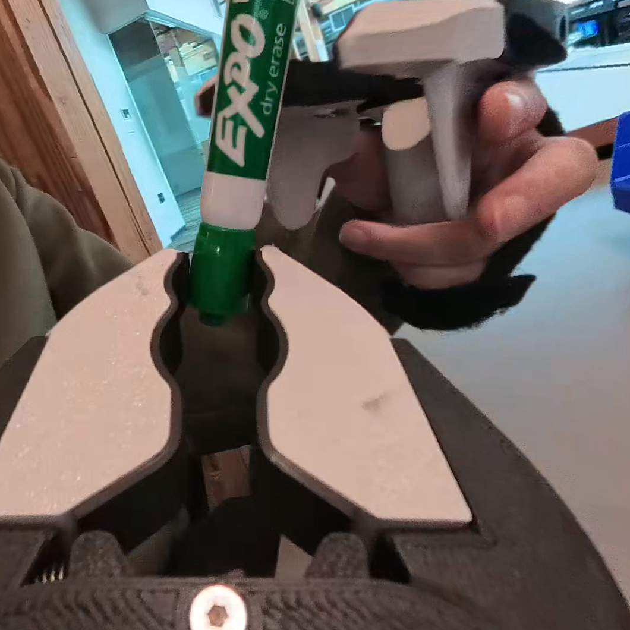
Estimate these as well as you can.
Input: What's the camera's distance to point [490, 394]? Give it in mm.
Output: Around 327 mm
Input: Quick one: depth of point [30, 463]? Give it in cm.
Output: Around 6.4 cm
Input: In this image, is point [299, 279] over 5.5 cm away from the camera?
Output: Yes
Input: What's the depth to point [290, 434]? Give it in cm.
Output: Around 7.7 cm
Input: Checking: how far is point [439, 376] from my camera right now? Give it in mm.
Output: Around 93 mm
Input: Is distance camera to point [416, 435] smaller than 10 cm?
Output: Yes
